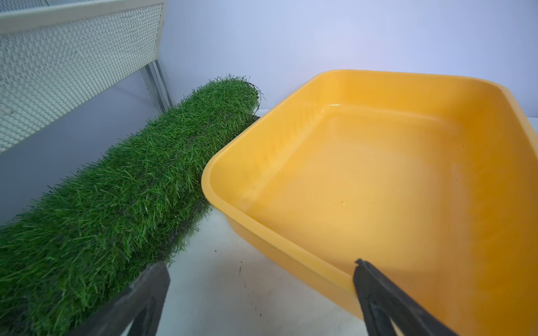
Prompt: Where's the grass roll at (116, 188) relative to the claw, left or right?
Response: Going by the photo, left.

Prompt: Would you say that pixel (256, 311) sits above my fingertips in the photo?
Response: No.

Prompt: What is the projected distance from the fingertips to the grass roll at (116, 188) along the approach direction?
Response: The grass roll at (116, 188) is 2.8in ahead.

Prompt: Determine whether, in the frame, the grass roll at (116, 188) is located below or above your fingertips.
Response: The grass roll at (116, 188) appears above the fingertips in the frame.

